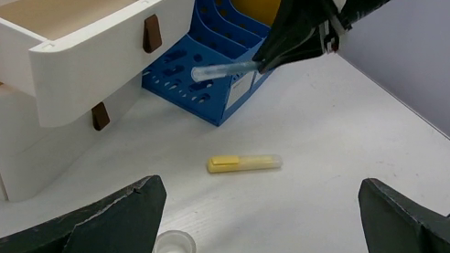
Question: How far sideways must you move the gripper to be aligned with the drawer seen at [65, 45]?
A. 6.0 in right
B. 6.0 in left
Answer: B

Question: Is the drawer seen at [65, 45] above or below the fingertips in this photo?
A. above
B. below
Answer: A

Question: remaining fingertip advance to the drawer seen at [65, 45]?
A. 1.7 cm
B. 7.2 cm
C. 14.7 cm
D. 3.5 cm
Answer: C

